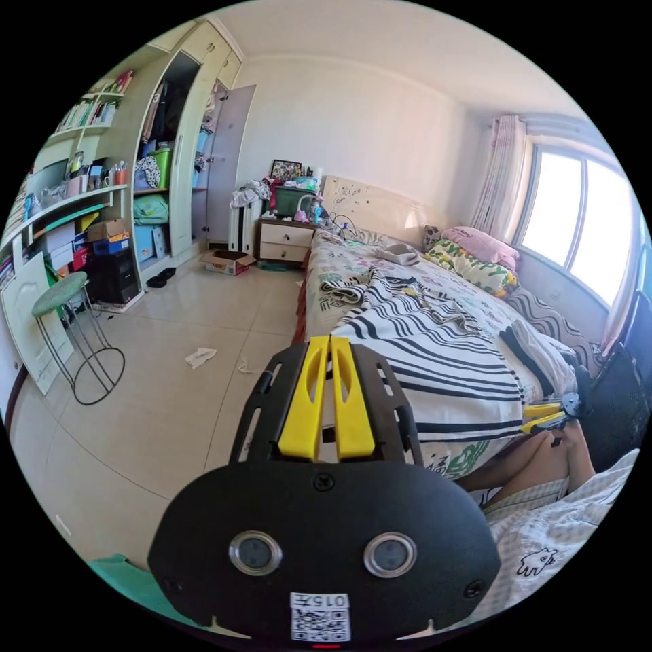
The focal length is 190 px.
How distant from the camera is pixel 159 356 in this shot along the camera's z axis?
0.757 metres

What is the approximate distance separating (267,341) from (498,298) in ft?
5.954

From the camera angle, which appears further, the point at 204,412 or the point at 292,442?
the point at 204,412

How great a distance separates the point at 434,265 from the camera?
1469 millimetres

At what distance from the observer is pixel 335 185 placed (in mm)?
1797

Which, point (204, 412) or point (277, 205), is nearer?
point (204, 412)

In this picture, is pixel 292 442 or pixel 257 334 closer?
pixel 292 442

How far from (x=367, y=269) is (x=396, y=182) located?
75.55 inches

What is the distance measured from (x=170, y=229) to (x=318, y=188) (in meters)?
1.511

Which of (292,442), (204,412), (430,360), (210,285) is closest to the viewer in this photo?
(292,442)

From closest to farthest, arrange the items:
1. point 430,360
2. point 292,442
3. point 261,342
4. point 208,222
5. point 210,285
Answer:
1. point 292,442
2. point 430,360
3. point 261,342
4. point 210,285
5. point 208,222

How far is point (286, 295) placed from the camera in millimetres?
1469

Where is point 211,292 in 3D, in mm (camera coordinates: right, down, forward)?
(-924, -306, 1312)

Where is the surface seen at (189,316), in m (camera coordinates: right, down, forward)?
(-0.907, -0.095, 1.043)

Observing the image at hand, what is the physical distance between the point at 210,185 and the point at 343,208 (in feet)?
5.410

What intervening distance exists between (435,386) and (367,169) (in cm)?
246.0

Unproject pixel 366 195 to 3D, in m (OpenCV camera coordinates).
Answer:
(0.439, -1.592, 1.886)

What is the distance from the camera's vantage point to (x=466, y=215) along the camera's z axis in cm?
183.8

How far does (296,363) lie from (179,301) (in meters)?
1.534

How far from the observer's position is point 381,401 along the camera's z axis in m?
0.077

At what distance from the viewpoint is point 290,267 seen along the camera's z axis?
1850 mm

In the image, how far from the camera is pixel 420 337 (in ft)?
1.355

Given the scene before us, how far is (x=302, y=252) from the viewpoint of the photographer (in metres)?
1.767
